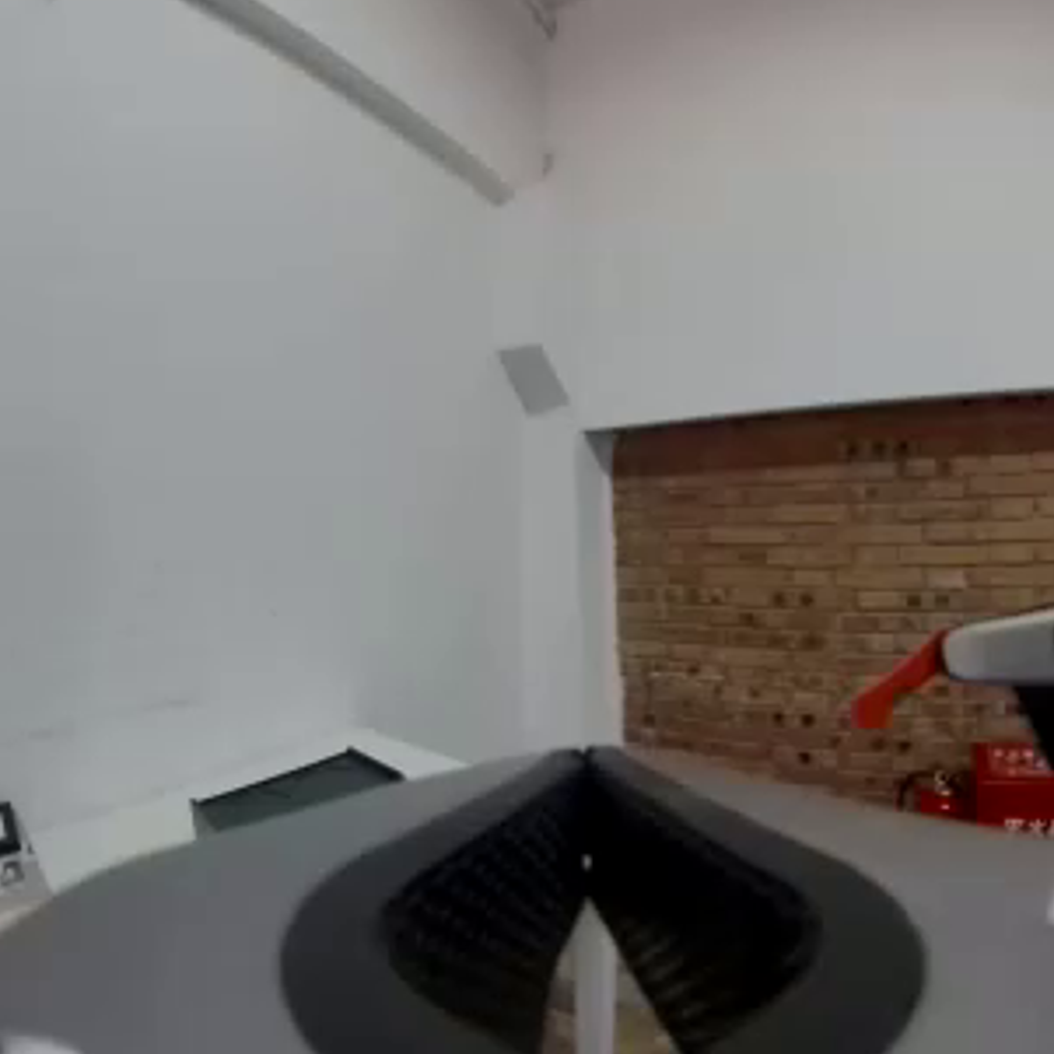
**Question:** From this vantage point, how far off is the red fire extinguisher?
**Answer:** About 1101 millimetres

